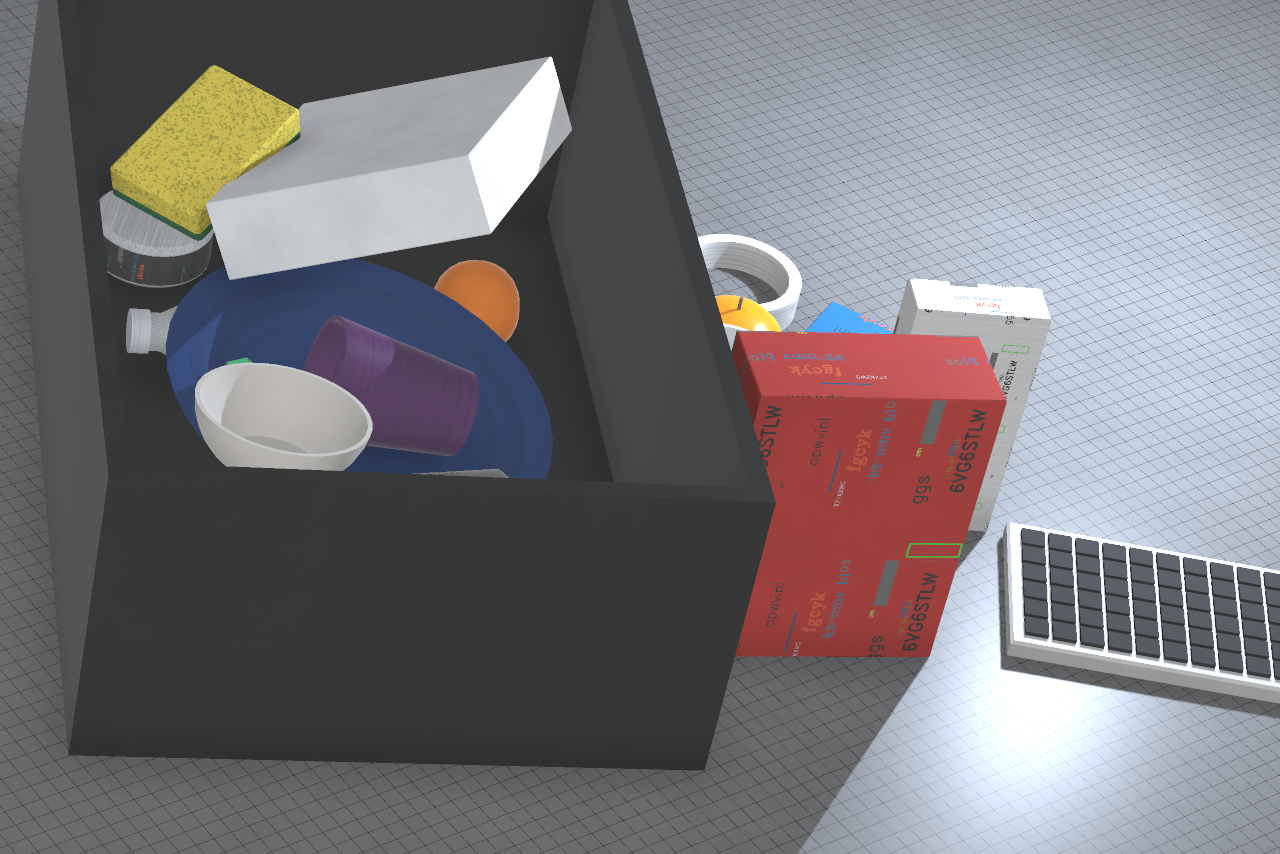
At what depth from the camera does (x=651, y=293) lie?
279.6cm

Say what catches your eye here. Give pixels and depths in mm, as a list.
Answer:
- sponge [202,149]: 2805 mm
- cup [398,387]: 2693 mm

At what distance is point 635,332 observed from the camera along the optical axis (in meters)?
2.833

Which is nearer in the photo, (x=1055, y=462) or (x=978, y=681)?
(x=978, y=681)

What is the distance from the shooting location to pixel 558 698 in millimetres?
2604

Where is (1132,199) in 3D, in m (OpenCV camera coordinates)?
(0.382, -0.177, 3.281)

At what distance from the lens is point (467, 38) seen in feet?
9.828

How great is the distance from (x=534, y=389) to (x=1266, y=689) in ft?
1.728

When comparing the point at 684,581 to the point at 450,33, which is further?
the point at 450,33

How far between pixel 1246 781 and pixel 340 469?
63.6cm

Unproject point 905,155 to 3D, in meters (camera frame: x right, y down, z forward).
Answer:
(0.205, -0.210, 3.269)

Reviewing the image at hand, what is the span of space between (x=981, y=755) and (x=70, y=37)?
2.491 ft

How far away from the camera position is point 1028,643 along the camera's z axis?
2.804m

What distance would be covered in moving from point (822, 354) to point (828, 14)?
2.628ft

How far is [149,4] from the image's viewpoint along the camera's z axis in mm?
2934

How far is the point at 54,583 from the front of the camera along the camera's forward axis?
2.680 metres

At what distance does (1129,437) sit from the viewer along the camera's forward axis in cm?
303.2

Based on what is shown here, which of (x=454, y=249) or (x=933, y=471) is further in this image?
(x=454, y=249)
